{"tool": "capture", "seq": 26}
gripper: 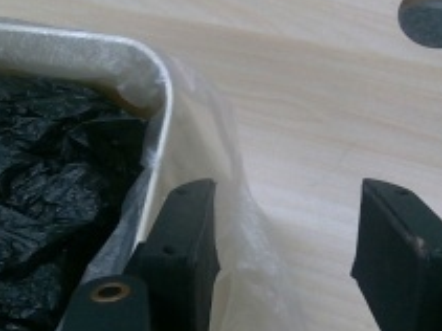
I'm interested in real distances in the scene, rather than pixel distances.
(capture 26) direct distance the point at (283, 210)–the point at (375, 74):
10.3 centimetres.
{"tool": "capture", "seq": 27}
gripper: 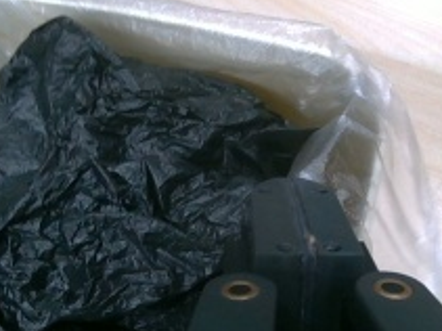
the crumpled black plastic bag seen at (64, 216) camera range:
12.1 centimetres.
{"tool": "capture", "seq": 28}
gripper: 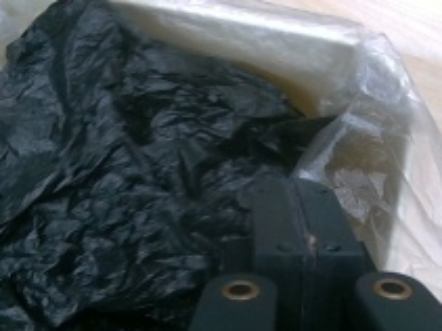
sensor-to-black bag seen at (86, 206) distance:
11.9 centimetres.
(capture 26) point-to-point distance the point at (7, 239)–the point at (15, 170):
2.3 centimetres.
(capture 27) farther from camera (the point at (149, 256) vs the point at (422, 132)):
The point at (422, 132).
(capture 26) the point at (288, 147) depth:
27.8 centimetres.
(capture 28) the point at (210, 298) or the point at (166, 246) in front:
The point at (210, 298).
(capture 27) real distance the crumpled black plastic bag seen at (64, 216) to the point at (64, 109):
3.4 centimetres.
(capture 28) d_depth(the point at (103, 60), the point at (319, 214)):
3.2 centimetres.
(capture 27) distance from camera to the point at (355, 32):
29.6 centimetres.
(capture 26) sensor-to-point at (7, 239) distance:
13.9 centimetres.
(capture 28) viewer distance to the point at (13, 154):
10.2 centimetres.
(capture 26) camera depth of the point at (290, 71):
29.4 centimetres.
